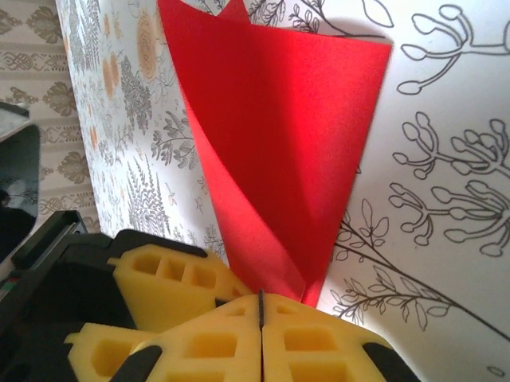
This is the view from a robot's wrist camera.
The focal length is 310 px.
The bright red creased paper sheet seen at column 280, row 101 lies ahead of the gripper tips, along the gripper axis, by 0.031 meters.
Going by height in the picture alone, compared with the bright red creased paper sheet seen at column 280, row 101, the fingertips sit lower.
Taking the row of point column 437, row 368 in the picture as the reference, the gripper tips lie above it.
